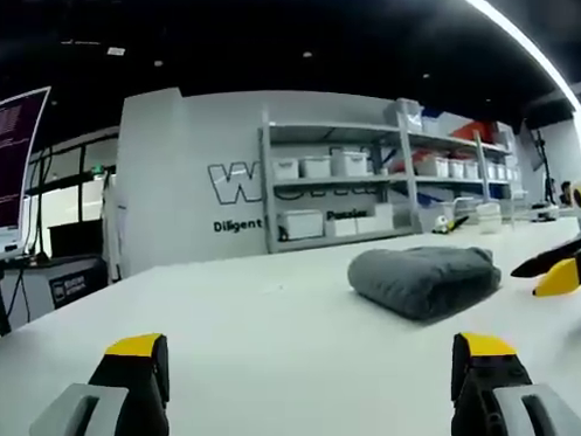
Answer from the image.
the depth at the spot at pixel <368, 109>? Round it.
About 124 in
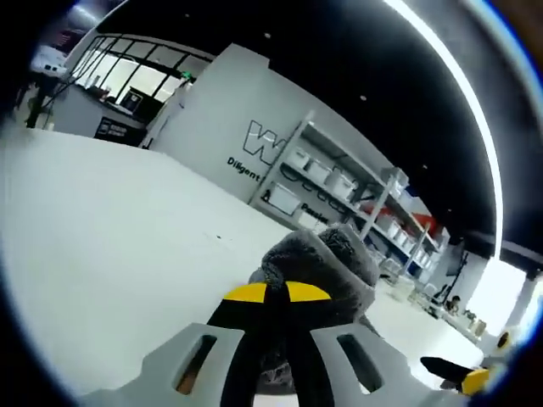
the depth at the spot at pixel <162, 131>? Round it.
About 81 in
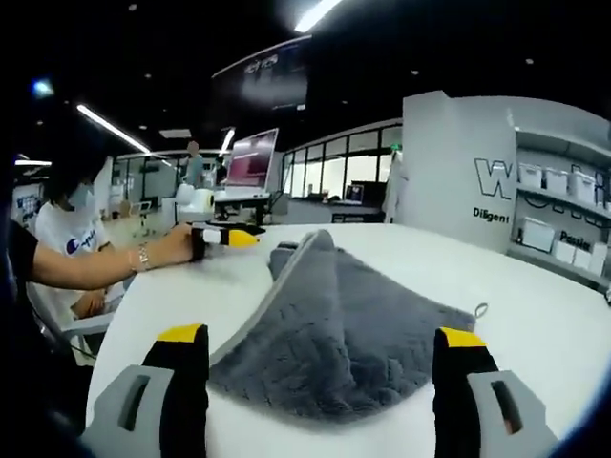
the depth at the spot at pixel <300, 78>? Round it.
About 20 in
